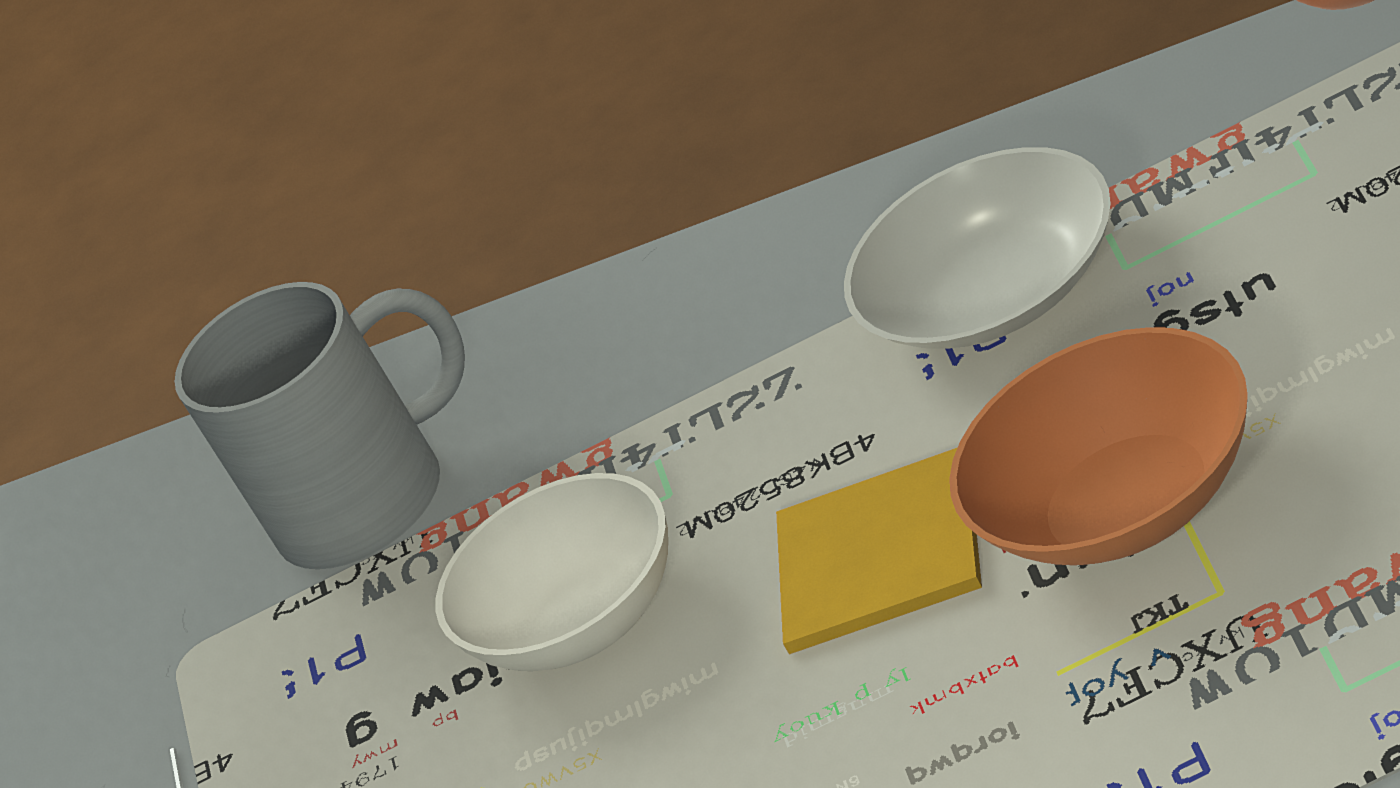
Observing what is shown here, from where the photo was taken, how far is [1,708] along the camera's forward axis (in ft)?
7.278

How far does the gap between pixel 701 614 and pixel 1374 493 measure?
0.282m

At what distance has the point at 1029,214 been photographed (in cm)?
215.7

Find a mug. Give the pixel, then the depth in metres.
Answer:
[318, 417], 2.148 metres

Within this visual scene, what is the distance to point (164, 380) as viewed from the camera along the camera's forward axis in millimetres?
3676

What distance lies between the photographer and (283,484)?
2.164 metres

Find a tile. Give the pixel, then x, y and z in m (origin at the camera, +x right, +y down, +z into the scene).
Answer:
(873, 553), at (0.068, 0.063, 2.035)

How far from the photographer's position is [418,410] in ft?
7.242

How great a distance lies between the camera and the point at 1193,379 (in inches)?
79.11

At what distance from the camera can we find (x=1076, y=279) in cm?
208.8

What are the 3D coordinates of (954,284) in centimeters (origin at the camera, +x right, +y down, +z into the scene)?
(10.5, -4.5, 214.8)

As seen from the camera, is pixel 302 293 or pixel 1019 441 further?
pixel 302 293

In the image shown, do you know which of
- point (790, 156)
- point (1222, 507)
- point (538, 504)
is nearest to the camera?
point (1222, 507)

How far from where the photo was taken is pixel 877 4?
11.974 ft

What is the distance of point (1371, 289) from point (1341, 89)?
0.443 feet

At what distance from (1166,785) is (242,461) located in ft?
1.552

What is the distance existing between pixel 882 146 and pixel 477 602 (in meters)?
1.454

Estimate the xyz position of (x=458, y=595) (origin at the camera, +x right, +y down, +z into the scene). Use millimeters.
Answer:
(-98, 81, 2097)

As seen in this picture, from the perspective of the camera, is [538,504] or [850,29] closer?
[538,504]
